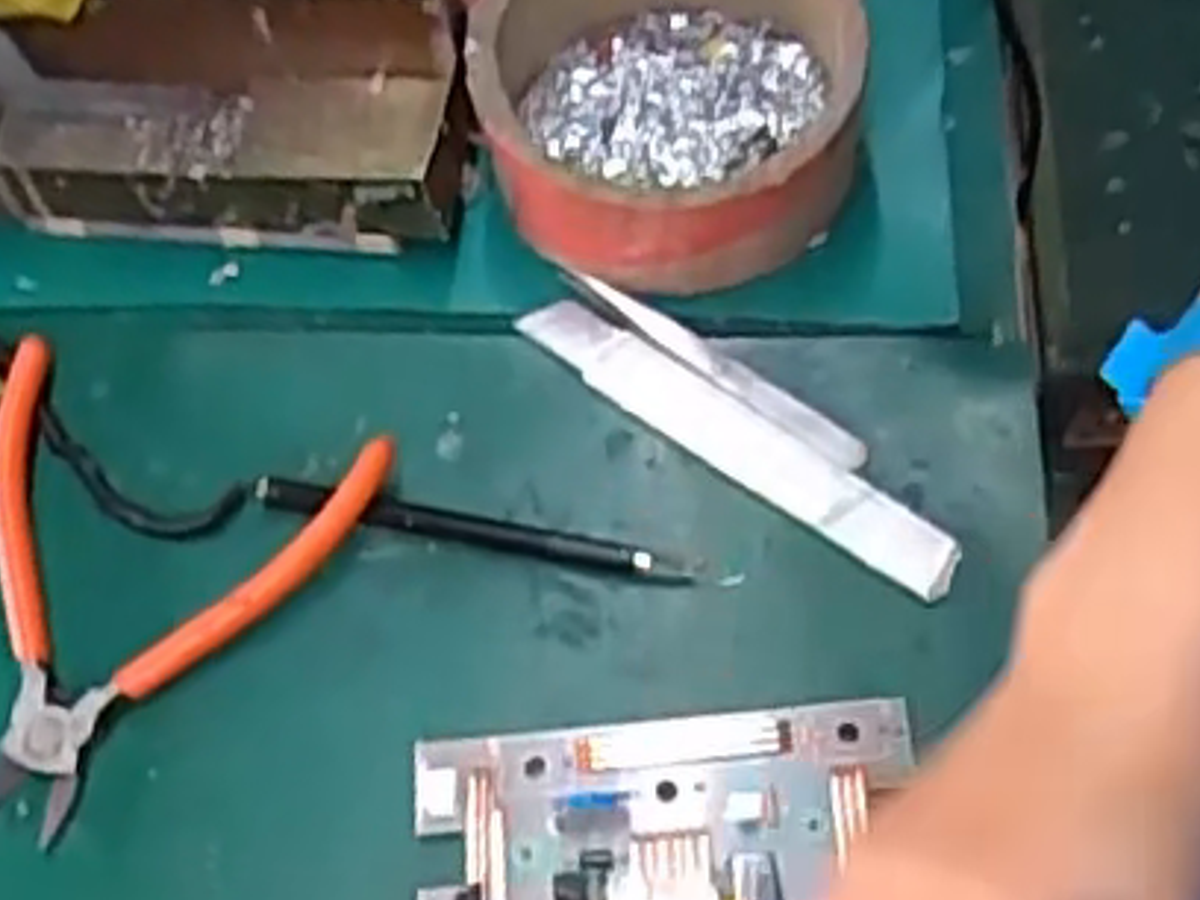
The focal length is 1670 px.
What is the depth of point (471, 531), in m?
0.497
